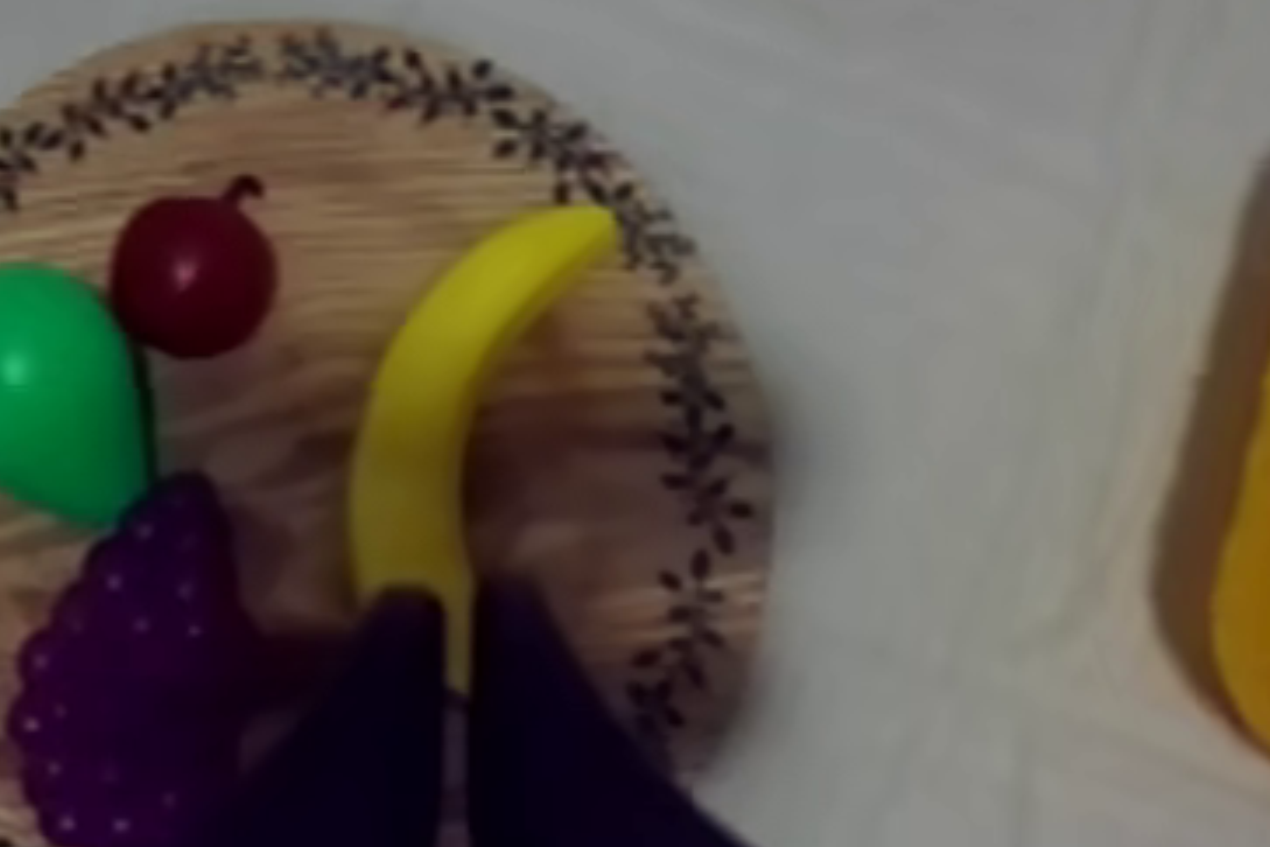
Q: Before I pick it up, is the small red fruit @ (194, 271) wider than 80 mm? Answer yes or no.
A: No.
